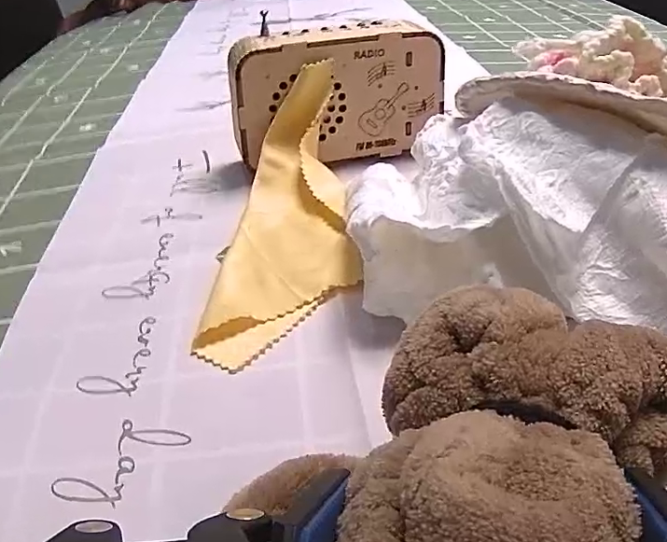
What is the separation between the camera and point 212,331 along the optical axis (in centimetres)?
25.1

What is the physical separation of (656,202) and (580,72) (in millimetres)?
80

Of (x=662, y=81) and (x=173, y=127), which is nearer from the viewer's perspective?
(x=662, y=81)

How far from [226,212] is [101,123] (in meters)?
0.217

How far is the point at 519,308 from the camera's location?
0.158 m

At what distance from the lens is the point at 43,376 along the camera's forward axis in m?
0.242

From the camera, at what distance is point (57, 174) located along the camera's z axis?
41.9cm

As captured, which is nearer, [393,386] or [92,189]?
[393,386]

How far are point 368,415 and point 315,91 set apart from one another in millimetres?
196

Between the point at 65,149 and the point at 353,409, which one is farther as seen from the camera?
the point at 65,149

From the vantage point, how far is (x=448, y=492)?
0.108 m

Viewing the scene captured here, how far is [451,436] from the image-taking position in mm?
122

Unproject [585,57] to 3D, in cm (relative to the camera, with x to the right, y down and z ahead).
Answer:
(10.2, -9.1, 26.9)

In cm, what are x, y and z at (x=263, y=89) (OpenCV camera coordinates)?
(-3.8, -9.3, 35.1)

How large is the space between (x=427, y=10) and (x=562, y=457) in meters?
0.790

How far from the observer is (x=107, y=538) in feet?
0.312

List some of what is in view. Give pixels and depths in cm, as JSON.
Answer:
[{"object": "brown plush toy", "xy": [519, 491], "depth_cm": 11.0}, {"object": "wooden radio", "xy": [341, 94], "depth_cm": 36.5}]

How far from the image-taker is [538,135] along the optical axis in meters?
0.252
